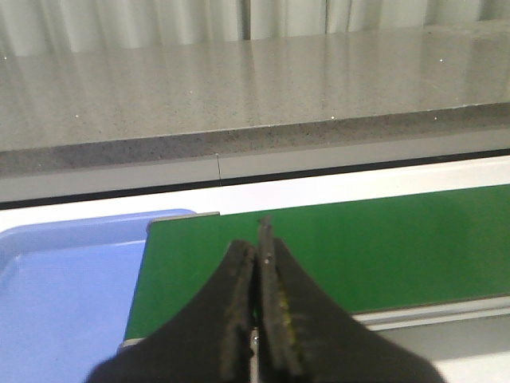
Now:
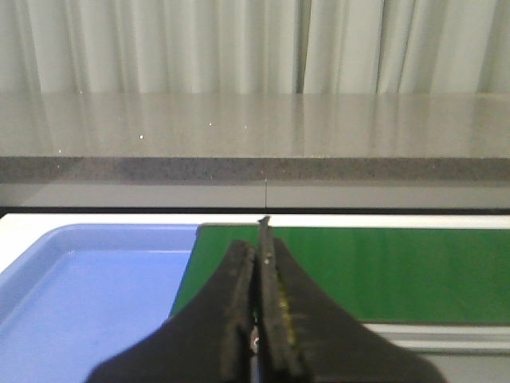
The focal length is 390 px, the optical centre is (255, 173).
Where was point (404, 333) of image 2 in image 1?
hidden
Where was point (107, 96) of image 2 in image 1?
[36, 60]
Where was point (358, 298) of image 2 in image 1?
hidden
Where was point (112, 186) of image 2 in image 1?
[53, 176]
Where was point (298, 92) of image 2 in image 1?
[245, 39]
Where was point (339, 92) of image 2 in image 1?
[287, 36]
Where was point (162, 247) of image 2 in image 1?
[115, 240]
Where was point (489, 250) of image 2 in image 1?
[434, 219]
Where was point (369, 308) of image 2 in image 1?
hidden
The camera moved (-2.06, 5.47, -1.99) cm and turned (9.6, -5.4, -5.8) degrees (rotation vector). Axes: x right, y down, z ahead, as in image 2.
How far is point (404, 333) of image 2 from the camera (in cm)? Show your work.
Match in image 1: hidden, so can't triangulate
Depth by eye ~ 29.9 cm
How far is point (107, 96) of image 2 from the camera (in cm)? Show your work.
Match in image 1: (36, 60)
Lens distortion: small
With the camera's turn undone = (36, 60) rotated by (-9.6, 5.4, 5.8) degrees = (97, 114)
Parallax in y = 114 - 96 = 18 px
Pixels from centre = 114 - 173 = -59 px
Depth = (focal length * move down - pixels from centre * move ahead) / parallax = (390 * 5.47 - (-59) * (-1.99)) / 18 = (2133.3 - 117.41) / 18 = 2015.89 / 18 = 112.0 cm
